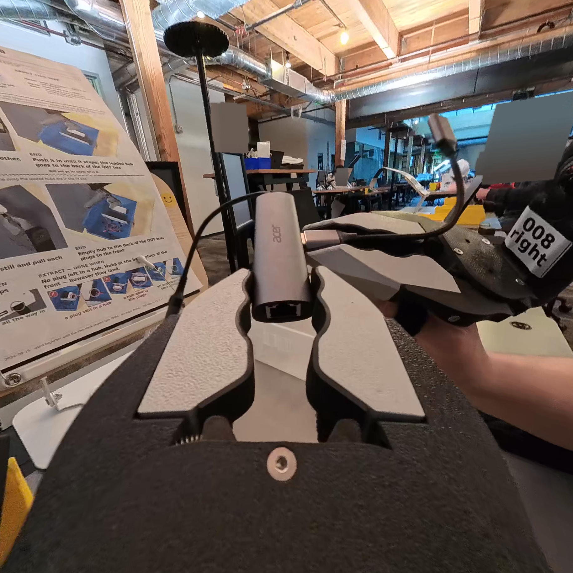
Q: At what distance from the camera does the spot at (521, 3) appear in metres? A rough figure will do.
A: around 3.9 m
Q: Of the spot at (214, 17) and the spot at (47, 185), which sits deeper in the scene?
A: the spot at (214, 17)
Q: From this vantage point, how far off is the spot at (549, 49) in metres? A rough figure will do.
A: around 3.9 m
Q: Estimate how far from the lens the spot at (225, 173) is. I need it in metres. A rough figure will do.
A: around 0.9 m
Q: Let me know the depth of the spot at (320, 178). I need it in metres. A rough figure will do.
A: around 4.9 m
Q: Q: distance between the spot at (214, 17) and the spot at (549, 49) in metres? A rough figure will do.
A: around 5.0 m
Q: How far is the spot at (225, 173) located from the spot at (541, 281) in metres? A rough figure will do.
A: around 0.9 m
